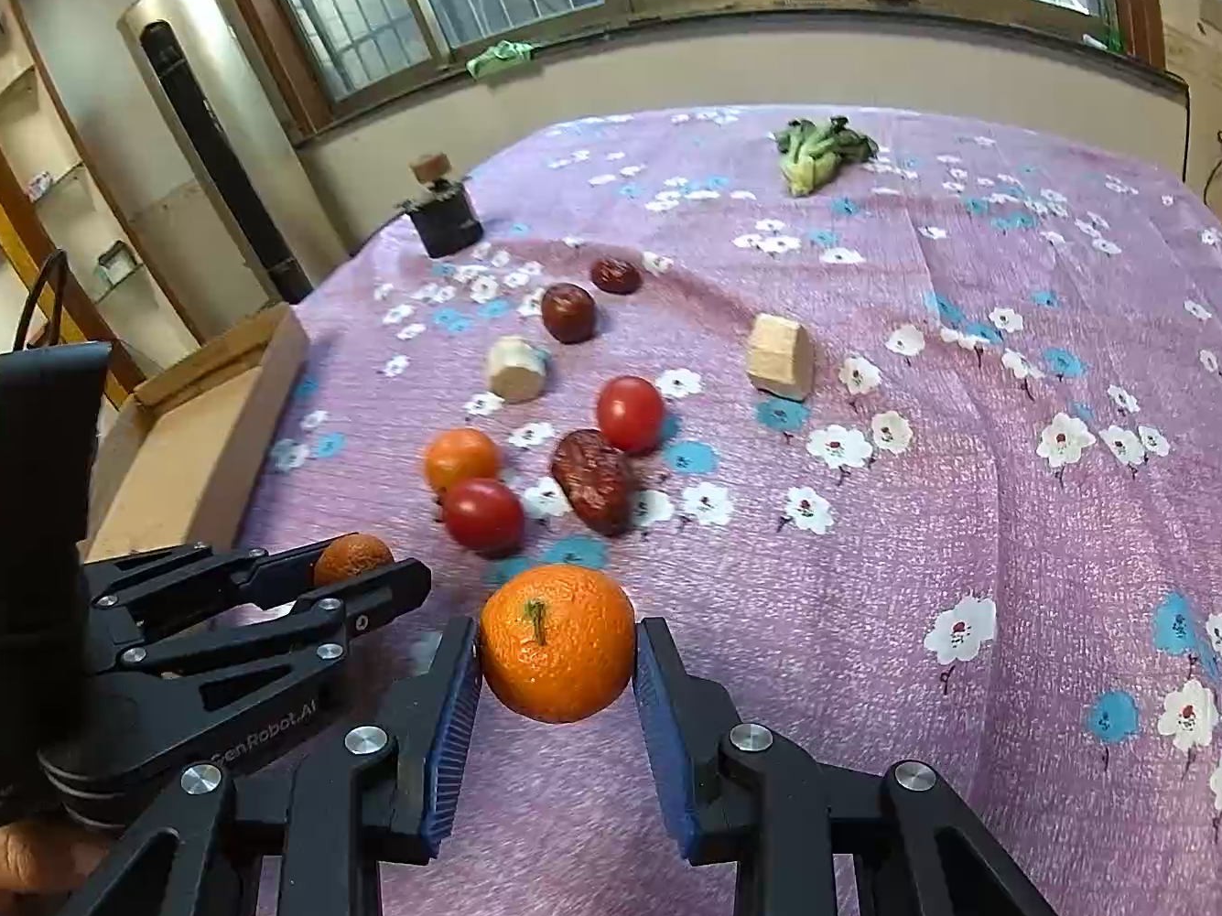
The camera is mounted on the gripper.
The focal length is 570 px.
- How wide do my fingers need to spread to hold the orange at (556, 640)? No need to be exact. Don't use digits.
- thirty-two millimetres
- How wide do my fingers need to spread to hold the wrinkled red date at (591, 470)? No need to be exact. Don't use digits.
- twenty-six millimetres
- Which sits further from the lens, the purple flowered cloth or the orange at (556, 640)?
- the purple flowered cloth
